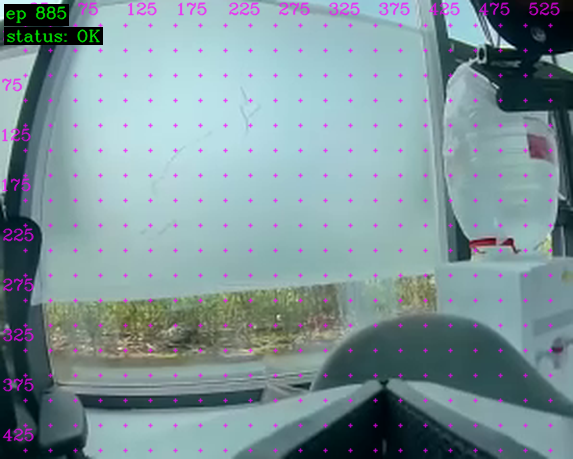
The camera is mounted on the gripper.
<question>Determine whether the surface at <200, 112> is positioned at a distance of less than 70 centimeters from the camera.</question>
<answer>nope</answer>
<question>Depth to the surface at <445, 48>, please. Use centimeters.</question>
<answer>106.1 centimeters</answer>
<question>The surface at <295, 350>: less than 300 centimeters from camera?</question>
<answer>yep</answer>
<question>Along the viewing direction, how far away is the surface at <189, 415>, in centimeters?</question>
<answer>88.6 centimeters</answer>
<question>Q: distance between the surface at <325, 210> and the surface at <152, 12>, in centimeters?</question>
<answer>112.6 centimeters</answer>
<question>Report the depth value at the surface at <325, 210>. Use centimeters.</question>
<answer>106.8 centimeters</answer>
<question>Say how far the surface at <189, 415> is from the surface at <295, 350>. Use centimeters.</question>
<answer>43.8 centimeters</answer>
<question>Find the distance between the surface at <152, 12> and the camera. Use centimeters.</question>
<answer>109.4 centimeters</answer>
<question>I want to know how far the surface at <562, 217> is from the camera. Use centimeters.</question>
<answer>108.3 centimeters</answer>
